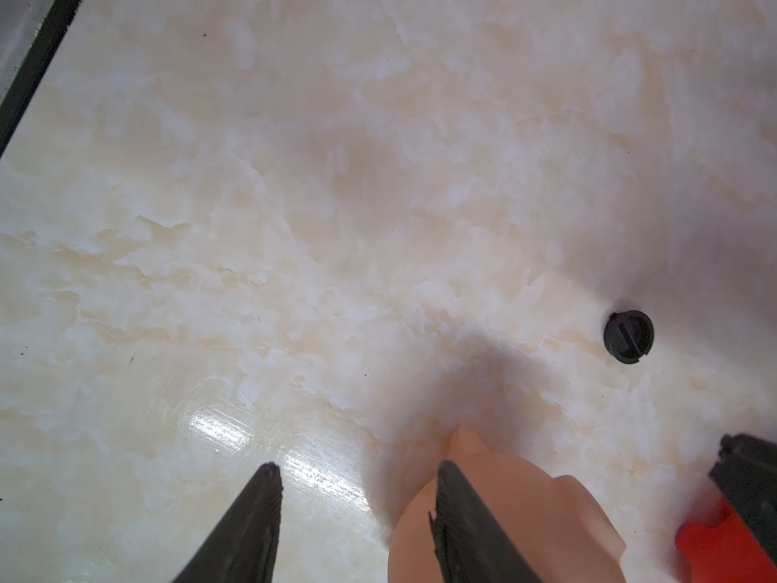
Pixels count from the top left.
left/right + up/down from the gripper axis to the peach pig @ (521,515)
Answer in cm. Use signs: + is left and down. -> (-7.6, +6.5)
How far away does the peach pig @ (521,515) sit from the point where this was shot, in cm? -> 15.3
